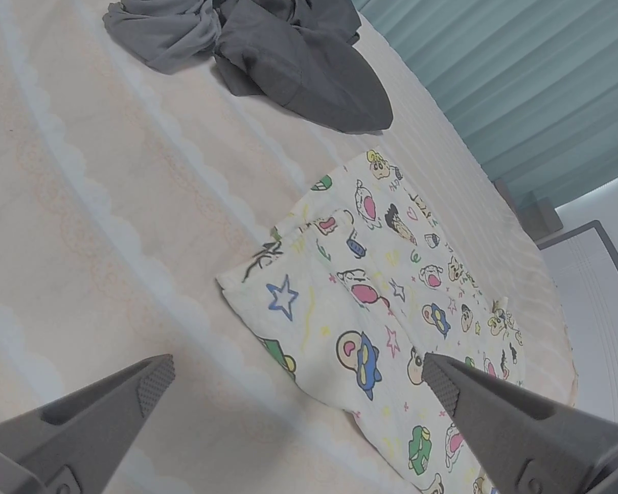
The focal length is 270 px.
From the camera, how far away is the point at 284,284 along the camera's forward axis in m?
0.156

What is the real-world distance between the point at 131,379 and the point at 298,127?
269 millimetres

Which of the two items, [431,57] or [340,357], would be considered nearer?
[340,357]

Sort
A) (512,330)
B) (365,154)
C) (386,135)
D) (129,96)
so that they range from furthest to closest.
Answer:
(512,330)
(386,135)
(365,154)
(129,96)

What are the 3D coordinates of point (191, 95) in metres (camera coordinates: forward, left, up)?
(0.192, 0.100, 0.128)

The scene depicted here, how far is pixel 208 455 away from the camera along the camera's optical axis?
0.378 ft

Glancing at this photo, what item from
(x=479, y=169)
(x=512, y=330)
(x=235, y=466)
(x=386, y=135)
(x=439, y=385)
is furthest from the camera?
(x=479, y=169)

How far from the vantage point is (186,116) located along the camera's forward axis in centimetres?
18.2

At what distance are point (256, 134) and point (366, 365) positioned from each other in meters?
0.213

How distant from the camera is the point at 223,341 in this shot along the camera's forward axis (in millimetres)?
144

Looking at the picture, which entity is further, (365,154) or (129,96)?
(365,154)

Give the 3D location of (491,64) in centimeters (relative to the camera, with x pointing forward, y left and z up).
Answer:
(104.0, -97.5, 93.8)

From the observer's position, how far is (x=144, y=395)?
0.074 metres

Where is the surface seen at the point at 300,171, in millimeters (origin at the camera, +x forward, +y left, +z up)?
(245, 8, 71)

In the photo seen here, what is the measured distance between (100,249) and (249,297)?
3.35 inches

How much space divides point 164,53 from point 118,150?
102mm

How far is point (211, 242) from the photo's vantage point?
0.533ft

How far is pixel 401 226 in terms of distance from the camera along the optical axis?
32.6 centimetres

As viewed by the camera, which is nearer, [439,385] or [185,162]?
[439,385]

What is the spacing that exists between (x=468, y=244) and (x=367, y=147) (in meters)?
0.318

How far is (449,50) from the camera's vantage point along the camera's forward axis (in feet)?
3.584

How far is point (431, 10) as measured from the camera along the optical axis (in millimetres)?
988

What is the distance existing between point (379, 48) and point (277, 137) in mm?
852
